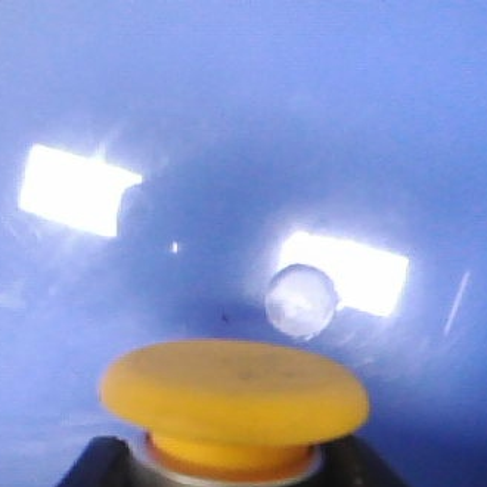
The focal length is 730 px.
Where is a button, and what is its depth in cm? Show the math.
Location: (233, 406)
Opposite edges: (104, 404), (367, 415)
Apparent span = sqrt((367 - 104)^2 + (415 - 404)^2) = 263 px
True span: about 3.9 cm
Distance from the camera = focal length * true span / apparent span = 730 * 3.9 / 263 = 10.8 cm
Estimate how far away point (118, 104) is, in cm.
14.4
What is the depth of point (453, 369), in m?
0.151
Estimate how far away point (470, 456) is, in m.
0.153
